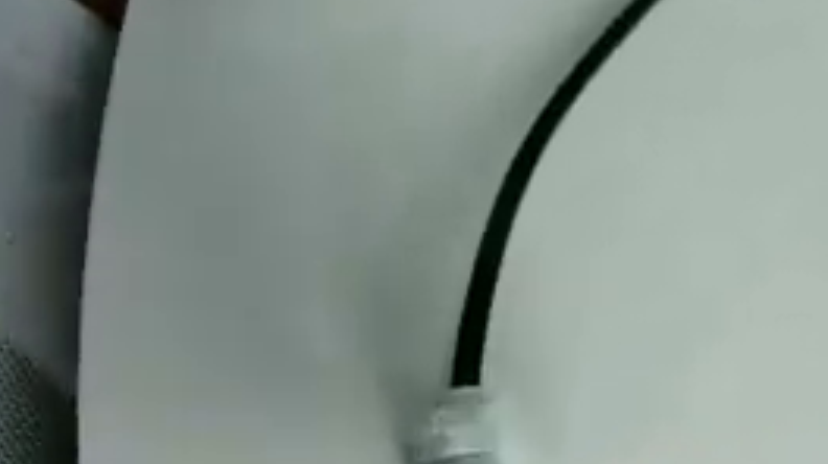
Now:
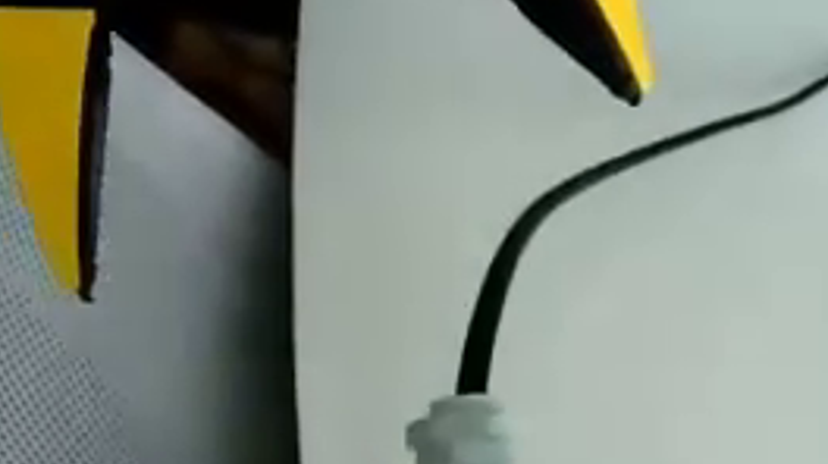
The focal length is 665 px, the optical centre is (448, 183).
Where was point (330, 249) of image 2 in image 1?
[145, 112]
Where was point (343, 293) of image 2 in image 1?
[151, 159]
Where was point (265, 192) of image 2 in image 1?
[107, 79]
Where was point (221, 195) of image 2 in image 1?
[52, 82]
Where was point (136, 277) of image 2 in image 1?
out of view
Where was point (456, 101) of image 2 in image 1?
out of view
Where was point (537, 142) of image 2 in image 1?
out of view
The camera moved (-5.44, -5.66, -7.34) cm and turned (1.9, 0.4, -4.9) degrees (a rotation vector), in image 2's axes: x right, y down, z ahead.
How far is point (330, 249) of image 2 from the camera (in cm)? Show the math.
Same point in image 1: (145, 112)
Lens distortion: too large to triangulate
Depth ~ 29.1 cm
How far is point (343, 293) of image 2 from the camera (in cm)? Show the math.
Same point in image 1: (151, 159)
Lens distortion: too large to triangulate
Depth ~ 27.8 cm
